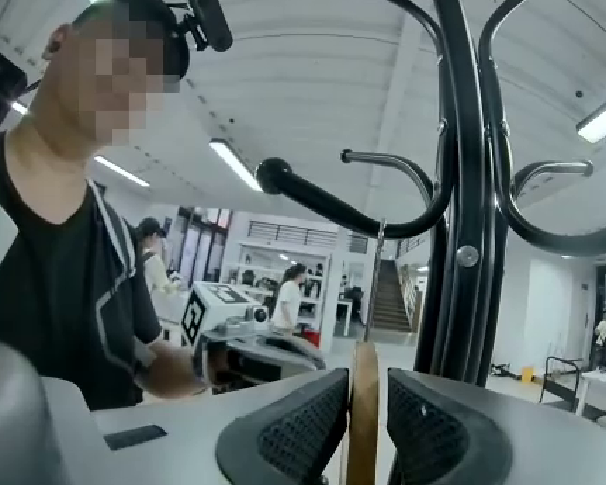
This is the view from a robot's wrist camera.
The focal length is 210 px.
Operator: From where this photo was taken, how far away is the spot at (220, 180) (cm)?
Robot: 425.4 cm
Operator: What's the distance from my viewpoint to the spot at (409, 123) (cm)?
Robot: 168.9 cm
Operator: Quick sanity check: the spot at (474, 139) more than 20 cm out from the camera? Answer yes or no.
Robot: no
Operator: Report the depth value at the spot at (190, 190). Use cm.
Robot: 501.8 cm
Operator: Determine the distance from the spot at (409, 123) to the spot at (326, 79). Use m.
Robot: 0.825 m
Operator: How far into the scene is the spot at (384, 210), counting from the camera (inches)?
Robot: 149.8 in
